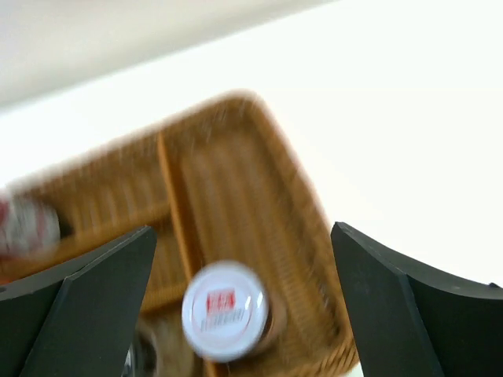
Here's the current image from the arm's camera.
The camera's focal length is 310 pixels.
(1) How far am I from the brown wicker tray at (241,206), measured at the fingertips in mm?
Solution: 193 millimeters.
